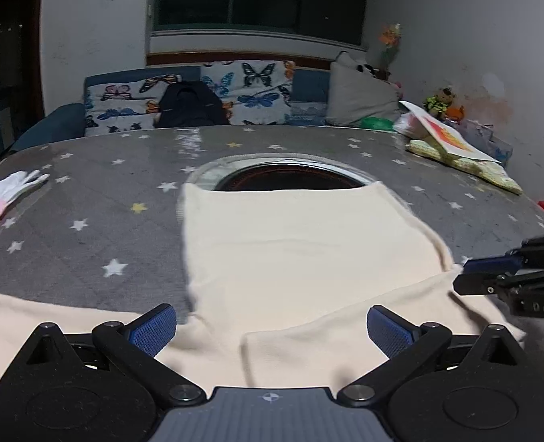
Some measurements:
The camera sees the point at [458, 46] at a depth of 1527 millimeters.
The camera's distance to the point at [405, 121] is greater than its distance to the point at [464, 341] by 657 millimeters.
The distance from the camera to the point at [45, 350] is 71 millimeters.
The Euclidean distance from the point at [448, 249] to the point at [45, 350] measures 359 millimeters.
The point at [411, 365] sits 67 millimeters from the camera.
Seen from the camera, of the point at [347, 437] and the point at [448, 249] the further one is the point at [448, 249].
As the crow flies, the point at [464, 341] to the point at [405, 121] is 791 millimeters.
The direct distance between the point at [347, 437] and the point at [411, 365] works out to 34 millimeters.
